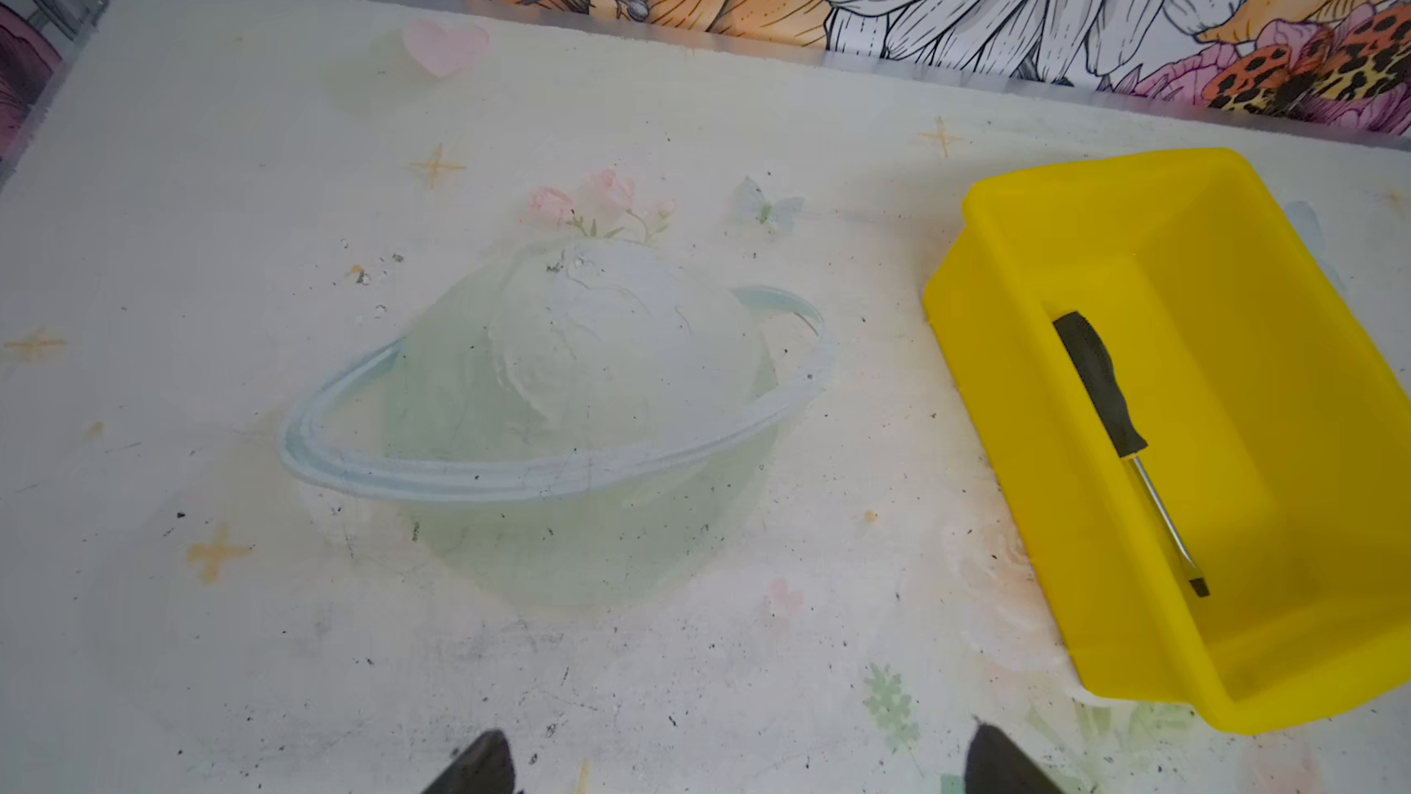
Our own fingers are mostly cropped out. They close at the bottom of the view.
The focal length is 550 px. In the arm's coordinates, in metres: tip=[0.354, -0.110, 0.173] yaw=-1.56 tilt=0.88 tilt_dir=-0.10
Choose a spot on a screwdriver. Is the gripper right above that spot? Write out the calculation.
Screwdriver: at (1098, 370)
Where the gripper would land: (692, 730)
Error right in the image ≈ 0.215 m
Error up in the image ≈ 0.164 m
Image right, in the arm's axes = (cos(yaw), sin(yaw)) = (cos(-1.56), sin(-1.56)) = (0.011, -1.000)
Image up, in the arm's axes = (-sin(yaw), cos(yaw)) = (1.000, 0.011)
Move = error right * image right + error up * image up = 0.215 * (0.011, -1.000) + 0.164 * (1.000, 0.011) = (0.166, -0.213) m
New position = tip + move = (0.354, -0.110) + (0.166, -0.213) = (0.520, -0.323) m
Distance to move = sqrt(0.166^2 + (-0.213)^2) = 0.270 m
Lined up (within 0.02 m)? 0.270 >= 0.02, so no
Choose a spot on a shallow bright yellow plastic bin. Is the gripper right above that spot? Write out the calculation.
Shallow bright yellow plastic bin: at (1365, 575)
Where the gripper would land: (692, 730)
Error right in the image ≈ 0.336 m
Error up in the image ≈ 0.061 m
Image right, in the arm's axes = (cos(yaw), sin(yaw)) = (cos(-1.56), sin(-1.56)) = (0.011, -1.000)
Image up, in the arm's axes = (-sin(yaw), cos(yaw)) = (1.000, 0.011)
Move = error right * image right + error up * image up = 0.336 * (0.011, -1.000) + 0.061 * (1.000, 0.011) = (0.065, -0.335) m
New position = tip + move = (0.354, -0.110) + (0.065, -0.335) = (0.419, -0.445) m
Distance to move = sqrt(0.065^2 + (-0.335)^2) = 0.341 m
Lined up (within 0.02 m)? 0.341 >= 0.02, so no
